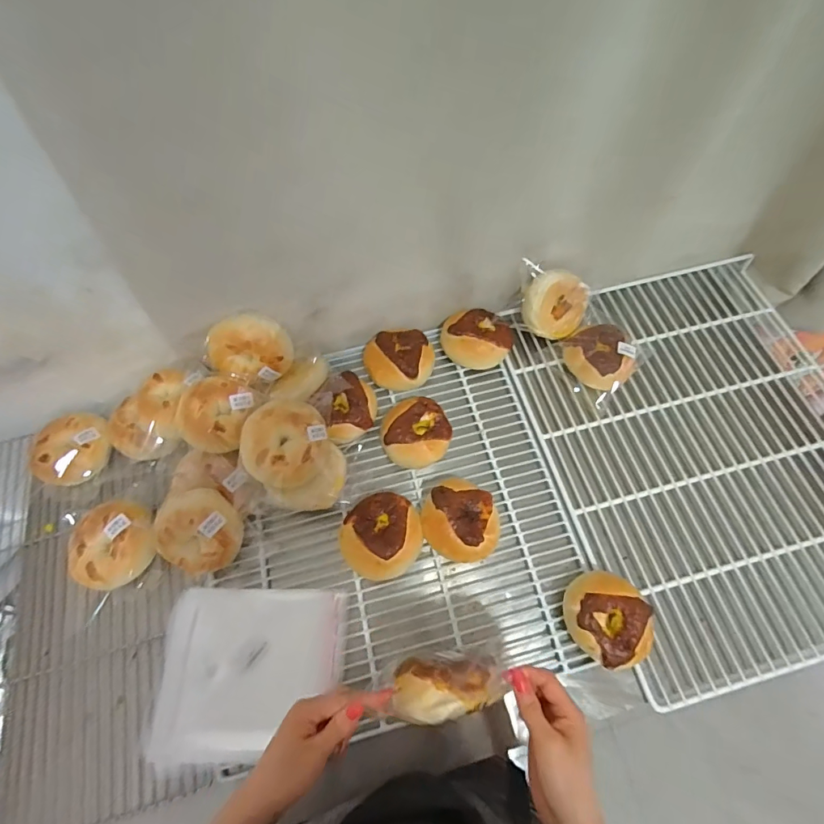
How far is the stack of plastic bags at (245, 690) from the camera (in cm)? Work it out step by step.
Edges: (161, 679), (339, 679)
Real span ≈ 22.1 cm
Span in pixels = 339 - 161 = 178 px
Focal length ≈ 450 px
Depth = focal length · real span / span in pixels = 450 · 22.1 / 178 = 55.9 cm
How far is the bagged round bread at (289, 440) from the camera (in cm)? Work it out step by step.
Edges: (282, 400), (282, 490)
Real span ≈ 12.0 cm
Span in pixels = 490 - 400 = 90 px
Depth = focal length · real span / span in pixels = 450 · 12.0 / 90 = 60.0 cm
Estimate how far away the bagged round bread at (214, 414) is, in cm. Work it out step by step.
Edges: (232, 377), (196, 449)
Real span ≈ 10.8 cm
Span in pixels = √((232 - 196)² + (449 - 377)²) = 80 px
Depth = focal length · real span / span in pixels = 450 · 10.8 / 80 = 60.8 cm
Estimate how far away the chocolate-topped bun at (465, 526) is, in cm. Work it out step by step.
Edges: (458, 478), (458, 563)
Real span ≈ 11.6 cm
Span in pixels = 563 - 478 = 85 px
Depth = focal length · real span / span in pixels = 450 · 11.6 / 85 = 61.4 cm
